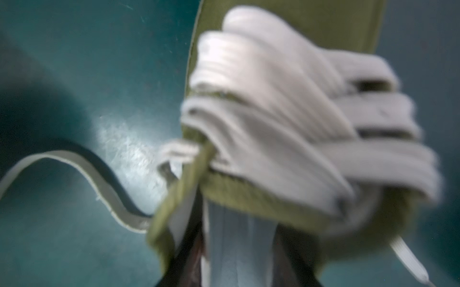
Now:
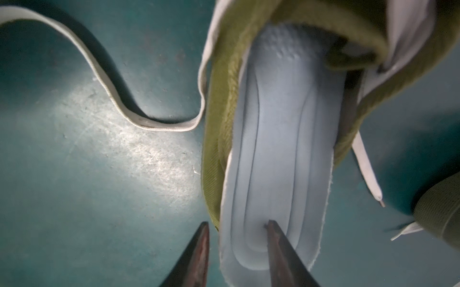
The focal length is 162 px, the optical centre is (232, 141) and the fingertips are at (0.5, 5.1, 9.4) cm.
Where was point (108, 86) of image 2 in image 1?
[109, 200]
